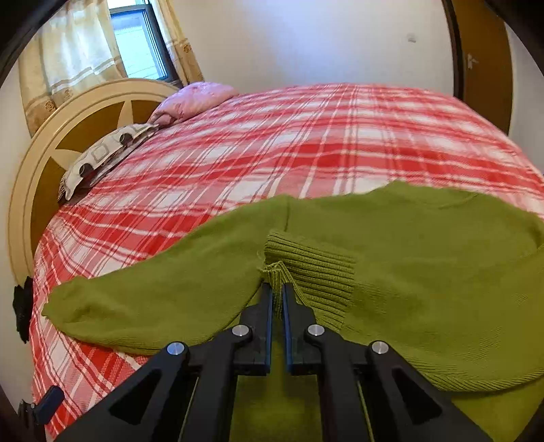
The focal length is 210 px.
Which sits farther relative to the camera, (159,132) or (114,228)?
(159,132)

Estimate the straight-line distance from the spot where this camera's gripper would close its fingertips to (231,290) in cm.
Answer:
4.7

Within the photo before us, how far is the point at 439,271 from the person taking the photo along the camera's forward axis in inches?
4.97

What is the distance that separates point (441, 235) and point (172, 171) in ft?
1.63

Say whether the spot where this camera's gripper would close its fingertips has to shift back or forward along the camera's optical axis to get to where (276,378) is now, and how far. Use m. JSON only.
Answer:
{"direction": "back", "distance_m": 0.023}

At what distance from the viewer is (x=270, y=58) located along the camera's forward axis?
152.0 cm

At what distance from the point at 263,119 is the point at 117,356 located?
61.4cm

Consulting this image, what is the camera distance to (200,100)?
3.317 feet

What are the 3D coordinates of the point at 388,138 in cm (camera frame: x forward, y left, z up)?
(30.2, -20.3, 16.7)

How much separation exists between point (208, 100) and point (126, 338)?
1.30m

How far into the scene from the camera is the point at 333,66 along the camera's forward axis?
4.724ft

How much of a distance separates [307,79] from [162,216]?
203.9 centimetres

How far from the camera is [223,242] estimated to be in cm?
20.0

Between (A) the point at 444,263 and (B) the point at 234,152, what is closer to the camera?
(A) the point at 444,263

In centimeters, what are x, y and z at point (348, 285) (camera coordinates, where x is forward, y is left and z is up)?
(13.5, -5.2, -3.6)

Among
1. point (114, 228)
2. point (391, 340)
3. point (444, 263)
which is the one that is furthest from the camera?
point (114, 228)

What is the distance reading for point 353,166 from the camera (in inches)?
10.36

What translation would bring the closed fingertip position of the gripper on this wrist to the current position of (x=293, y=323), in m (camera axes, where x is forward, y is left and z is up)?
(-0.045, -0.008, -0.002)

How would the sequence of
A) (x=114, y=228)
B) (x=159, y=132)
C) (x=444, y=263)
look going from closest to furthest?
(x=444, y=263), (x=114, y=228), (x=159, y=132)

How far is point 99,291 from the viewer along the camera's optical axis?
20.0 centimetres

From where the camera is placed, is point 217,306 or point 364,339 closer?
point 364,339

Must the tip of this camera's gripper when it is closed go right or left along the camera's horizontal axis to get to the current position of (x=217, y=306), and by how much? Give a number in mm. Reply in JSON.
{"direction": "left", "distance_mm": 45}

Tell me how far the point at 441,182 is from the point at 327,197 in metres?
0.17

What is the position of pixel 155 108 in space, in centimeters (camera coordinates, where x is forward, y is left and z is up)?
(116.8, 88.1, 93.3)

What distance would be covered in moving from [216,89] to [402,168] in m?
1.38

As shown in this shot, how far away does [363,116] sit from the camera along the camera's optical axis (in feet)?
1.33

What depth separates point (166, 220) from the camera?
0.951 feet
